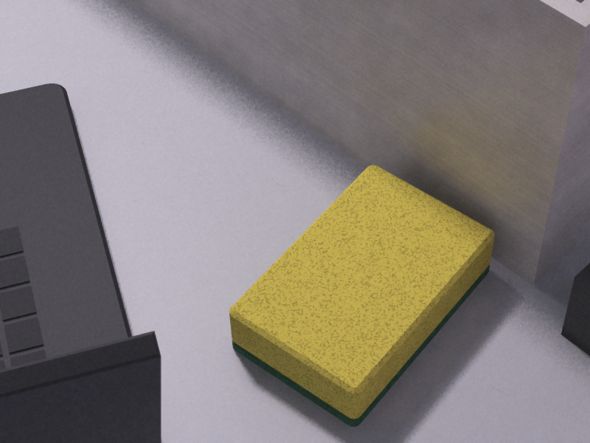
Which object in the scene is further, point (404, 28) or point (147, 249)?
point (147, 249)

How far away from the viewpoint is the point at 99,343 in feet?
2.044

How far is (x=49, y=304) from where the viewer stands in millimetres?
637

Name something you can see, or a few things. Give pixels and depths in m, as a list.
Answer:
- sponge (361, 293): 0.615 m

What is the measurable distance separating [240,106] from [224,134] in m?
0.022

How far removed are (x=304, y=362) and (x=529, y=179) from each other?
13.0cm

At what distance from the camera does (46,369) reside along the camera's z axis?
0.387 metres

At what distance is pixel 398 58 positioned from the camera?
625 millimetres

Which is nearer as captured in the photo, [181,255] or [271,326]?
[271,326]

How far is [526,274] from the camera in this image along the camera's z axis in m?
0.651

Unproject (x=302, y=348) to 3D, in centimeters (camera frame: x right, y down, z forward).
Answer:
(0.3, 5.6, 59.6)

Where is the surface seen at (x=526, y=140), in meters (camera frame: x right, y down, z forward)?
(0.101, -0.035, 0.590)

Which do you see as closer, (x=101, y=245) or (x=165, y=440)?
(x=165, y=440)

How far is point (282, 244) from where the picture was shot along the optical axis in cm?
67.3

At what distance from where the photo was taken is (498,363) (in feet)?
2.055

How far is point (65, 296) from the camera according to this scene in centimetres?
64.0

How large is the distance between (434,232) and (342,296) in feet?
0.187

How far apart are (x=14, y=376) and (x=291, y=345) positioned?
0.226 meters
